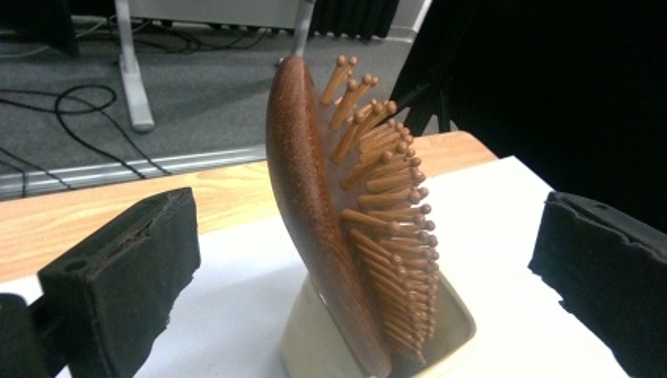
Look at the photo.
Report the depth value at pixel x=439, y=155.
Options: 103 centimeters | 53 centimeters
53 centimeters
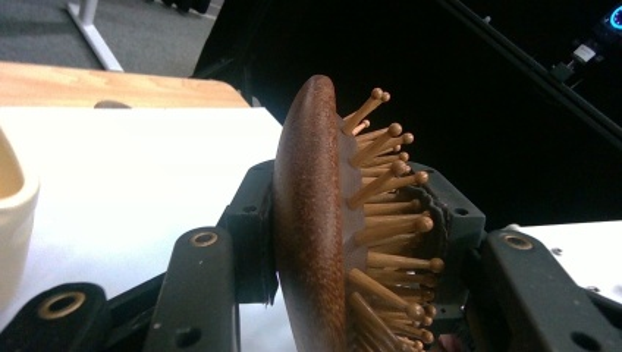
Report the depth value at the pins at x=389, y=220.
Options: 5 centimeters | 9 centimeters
9 centimeters
